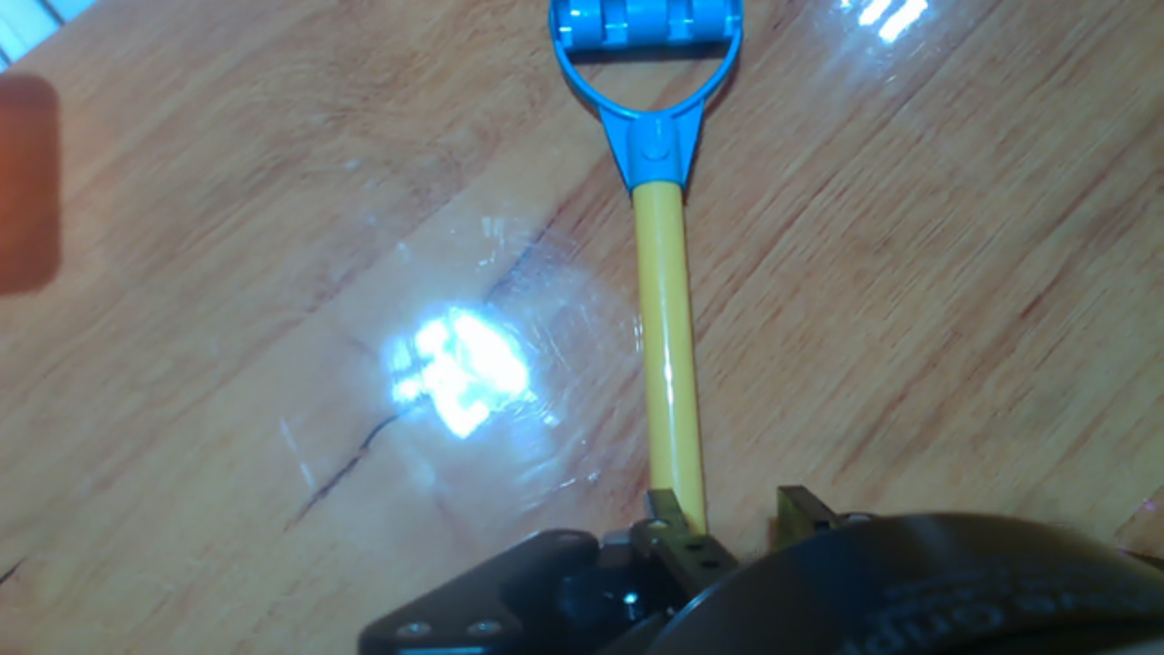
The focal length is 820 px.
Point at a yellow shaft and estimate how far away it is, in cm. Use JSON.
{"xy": [664, 297], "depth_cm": 31.5}
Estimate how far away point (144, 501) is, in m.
0.317
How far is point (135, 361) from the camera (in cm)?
32.5
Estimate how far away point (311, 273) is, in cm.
33.2
